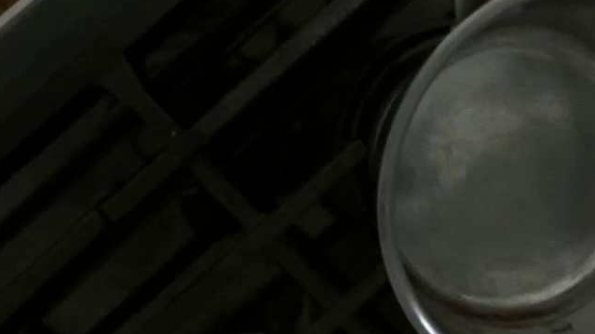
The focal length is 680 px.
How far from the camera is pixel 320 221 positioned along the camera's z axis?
0.330m

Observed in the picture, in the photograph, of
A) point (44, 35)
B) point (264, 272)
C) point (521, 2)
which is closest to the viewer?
point (521, 2)

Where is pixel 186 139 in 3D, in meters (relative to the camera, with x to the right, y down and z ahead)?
(-0.046, -0.011, 0.296)

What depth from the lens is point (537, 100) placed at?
29.7 centimetres

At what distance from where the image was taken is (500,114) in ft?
0.985

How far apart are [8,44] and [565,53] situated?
228 mm

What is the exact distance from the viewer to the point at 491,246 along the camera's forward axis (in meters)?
0.308

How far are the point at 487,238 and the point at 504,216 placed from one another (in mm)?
13

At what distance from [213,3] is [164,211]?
0.104 metres

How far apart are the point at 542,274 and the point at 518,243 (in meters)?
0.018

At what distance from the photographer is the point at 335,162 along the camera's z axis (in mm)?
301

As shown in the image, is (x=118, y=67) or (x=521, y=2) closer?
(x=521, y=2)

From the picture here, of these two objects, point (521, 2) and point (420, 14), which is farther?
point (420, 14)

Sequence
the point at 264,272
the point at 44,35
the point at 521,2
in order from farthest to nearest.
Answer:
the point at 264,272 > the point at 44,35 > the point at 521,2

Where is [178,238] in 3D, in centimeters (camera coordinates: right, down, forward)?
(-5.9, 3.7, 34.9)

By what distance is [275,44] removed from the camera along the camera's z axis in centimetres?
31.6

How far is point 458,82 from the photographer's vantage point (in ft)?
0.975

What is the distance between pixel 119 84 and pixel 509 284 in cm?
19.3

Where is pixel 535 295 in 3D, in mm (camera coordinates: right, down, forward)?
(109, 59, 301)

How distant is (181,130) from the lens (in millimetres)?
300

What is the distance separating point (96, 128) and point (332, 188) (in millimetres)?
110

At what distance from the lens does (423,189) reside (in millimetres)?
305
